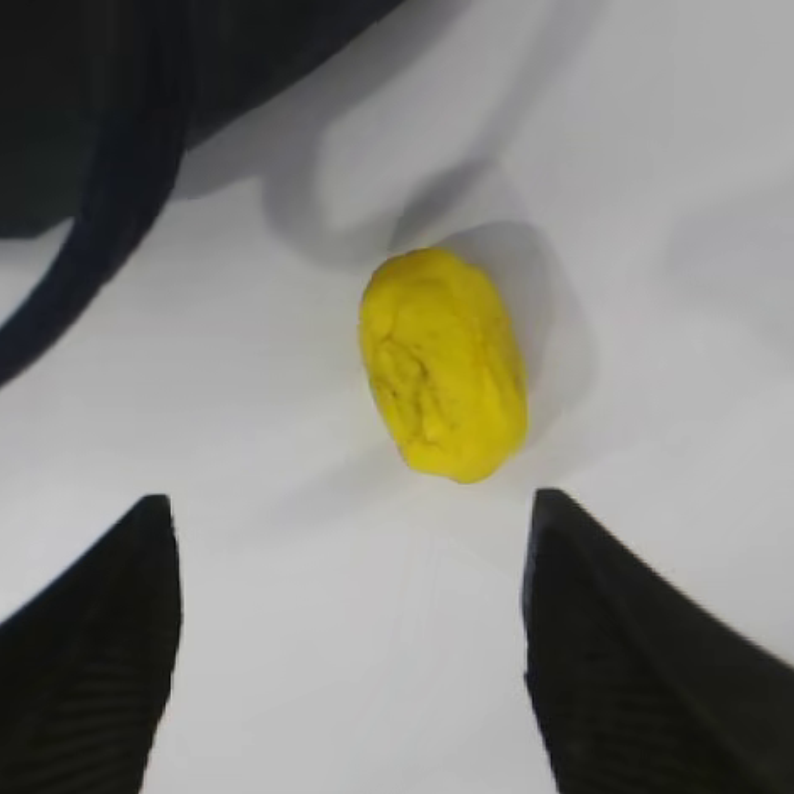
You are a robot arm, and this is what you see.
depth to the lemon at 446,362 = 23.1 centimeters
